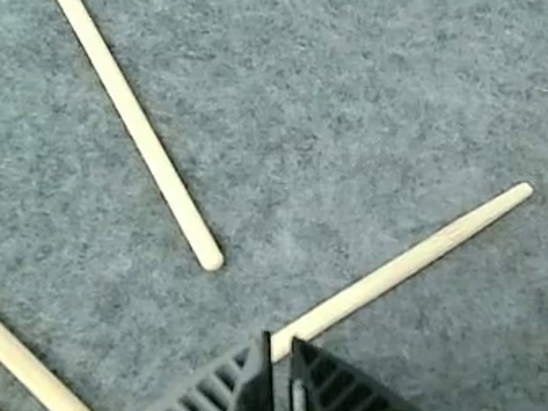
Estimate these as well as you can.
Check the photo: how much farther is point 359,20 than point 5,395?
5 cm.
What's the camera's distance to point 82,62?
20 cm.
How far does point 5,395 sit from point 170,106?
8 cm.
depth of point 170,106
19 cm.
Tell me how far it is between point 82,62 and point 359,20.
7 cm.
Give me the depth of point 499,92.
20 cm.
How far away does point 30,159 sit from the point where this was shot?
19 cm.
